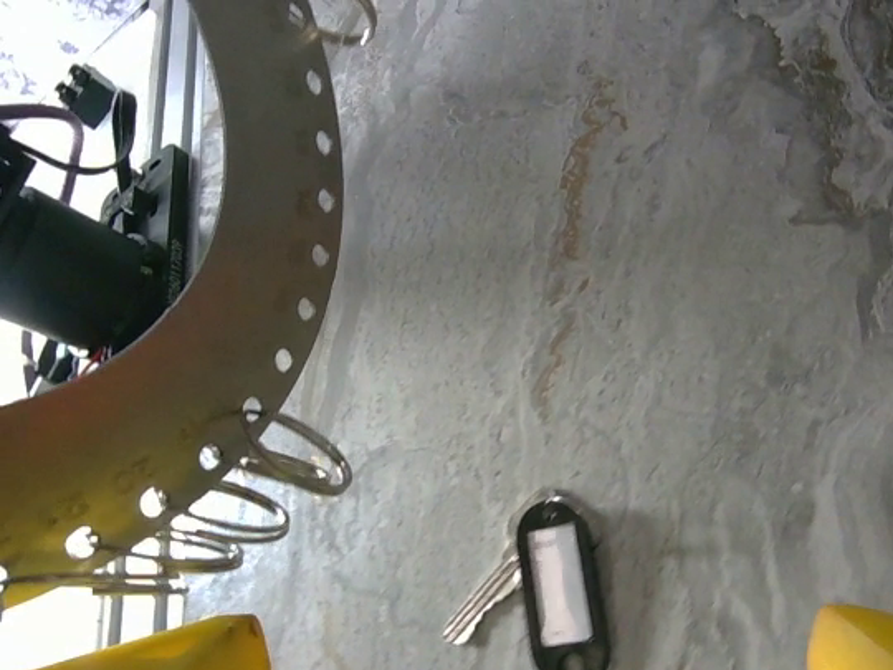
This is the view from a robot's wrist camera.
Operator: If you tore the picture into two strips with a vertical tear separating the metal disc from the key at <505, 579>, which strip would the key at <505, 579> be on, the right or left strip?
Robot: right
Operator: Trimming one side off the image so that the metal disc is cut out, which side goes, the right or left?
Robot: left
